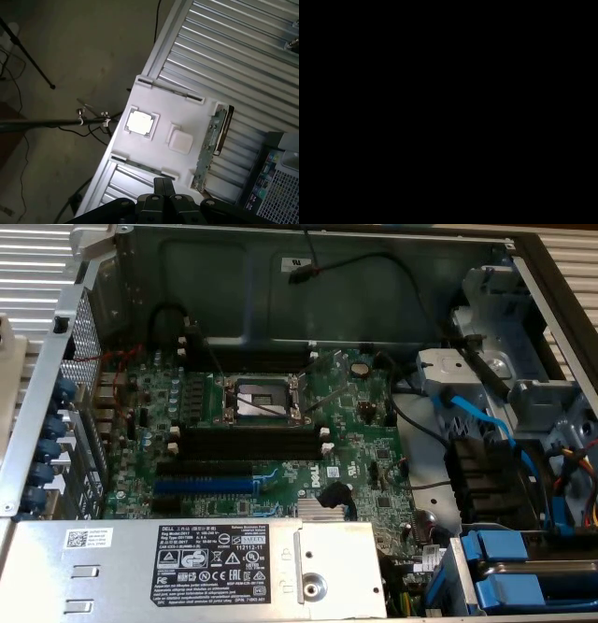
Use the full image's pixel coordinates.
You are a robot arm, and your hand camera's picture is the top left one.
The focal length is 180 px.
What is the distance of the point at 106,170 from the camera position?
40.3 centimetres

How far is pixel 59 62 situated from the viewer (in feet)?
4.34

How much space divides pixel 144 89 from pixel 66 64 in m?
1.13

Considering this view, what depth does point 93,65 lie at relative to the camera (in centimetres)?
129.9

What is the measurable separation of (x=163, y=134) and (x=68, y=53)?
47.92 inches

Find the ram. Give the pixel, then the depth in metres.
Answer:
(210, 148), 0.326 metres

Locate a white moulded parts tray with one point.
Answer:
(158, 153)

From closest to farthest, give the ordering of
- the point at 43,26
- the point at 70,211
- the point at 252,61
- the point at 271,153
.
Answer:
the point at 271,153 < the point at 252,61 < the point at 70,211 < the point at 43,26

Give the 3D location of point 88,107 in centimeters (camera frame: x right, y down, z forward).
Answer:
(-42.2, -4.9, 127.7)

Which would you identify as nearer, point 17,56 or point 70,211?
point 70,211

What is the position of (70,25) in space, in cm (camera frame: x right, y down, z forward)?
(-57.8, -65.1, 133.5)

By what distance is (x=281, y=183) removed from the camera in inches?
11.80

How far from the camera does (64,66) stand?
131.7 centimetres

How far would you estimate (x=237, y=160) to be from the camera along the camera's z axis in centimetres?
38.7

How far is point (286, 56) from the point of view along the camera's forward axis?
38.8 centimetres

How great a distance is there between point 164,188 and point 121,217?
0.04m

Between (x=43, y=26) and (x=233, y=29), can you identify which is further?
(x=43, y=26)

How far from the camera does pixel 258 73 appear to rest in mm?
391

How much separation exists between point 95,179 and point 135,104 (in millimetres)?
189
